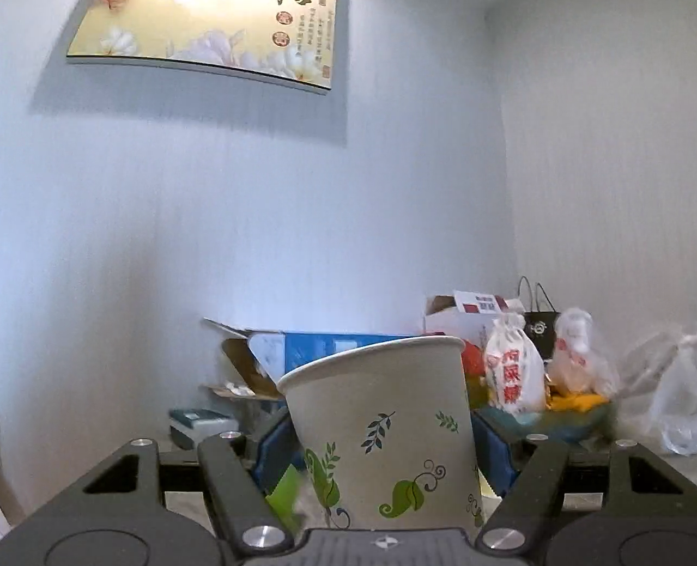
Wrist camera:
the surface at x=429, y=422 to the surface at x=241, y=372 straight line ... 29.0 inches
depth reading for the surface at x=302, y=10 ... 37.3 inches
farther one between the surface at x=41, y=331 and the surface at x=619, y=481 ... the surface at x=41, y=331
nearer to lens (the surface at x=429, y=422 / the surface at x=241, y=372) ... the surface at x=429, y=422
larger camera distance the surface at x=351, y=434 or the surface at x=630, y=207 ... the surface at x=630, y=207
